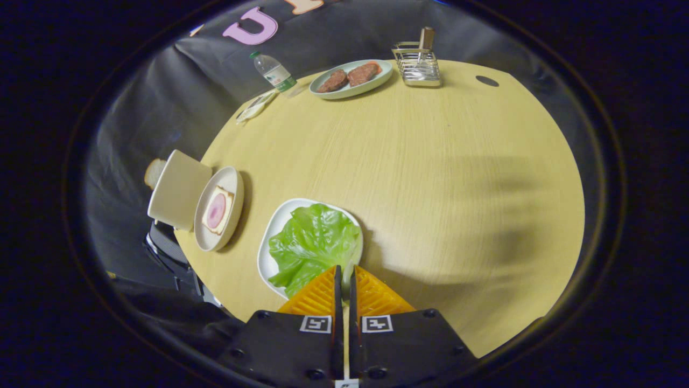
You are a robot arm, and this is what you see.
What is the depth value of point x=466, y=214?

0.171 m.

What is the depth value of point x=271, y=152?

0.336 m.

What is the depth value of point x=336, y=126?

0.294 m.

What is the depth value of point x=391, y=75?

0.283 m.

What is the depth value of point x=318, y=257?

0.174 m.

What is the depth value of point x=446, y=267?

0.159 m.

